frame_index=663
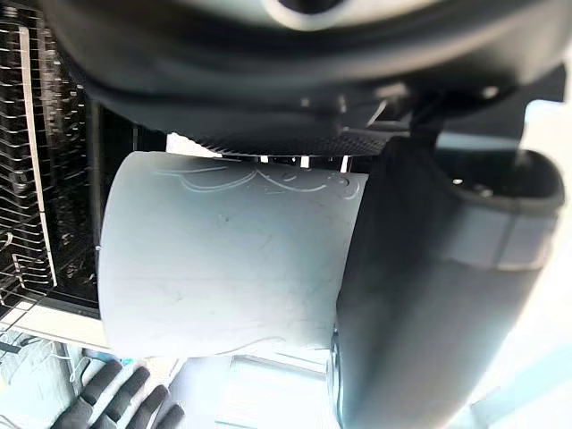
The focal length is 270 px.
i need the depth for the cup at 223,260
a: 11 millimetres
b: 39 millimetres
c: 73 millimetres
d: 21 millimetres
c
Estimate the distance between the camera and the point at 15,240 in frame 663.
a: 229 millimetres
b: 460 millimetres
b
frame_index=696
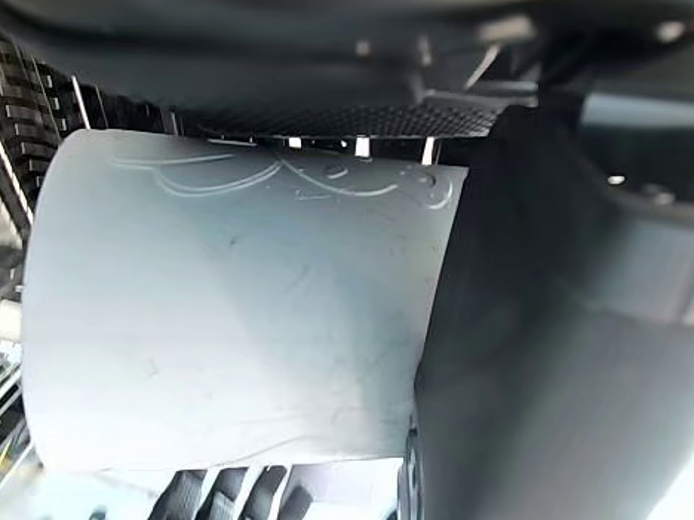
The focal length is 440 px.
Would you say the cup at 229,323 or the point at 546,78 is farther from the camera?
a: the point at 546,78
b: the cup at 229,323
b
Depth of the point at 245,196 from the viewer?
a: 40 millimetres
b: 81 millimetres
b
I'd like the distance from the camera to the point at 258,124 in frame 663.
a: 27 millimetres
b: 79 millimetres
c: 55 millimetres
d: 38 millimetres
c
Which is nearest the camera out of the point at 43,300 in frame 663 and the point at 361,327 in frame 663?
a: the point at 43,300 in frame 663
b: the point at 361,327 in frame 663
b
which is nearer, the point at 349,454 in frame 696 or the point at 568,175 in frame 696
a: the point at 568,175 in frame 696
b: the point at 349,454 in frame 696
a
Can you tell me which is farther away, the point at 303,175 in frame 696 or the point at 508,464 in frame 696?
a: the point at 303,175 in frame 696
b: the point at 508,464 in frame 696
a
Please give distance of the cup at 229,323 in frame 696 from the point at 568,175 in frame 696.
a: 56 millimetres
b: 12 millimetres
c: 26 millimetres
a
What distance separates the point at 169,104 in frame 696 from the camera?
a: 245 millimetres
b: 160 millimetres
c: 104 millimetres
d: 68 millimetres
d
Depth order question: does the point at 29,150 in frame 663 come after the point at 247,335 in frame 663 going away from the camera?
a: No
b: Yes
b
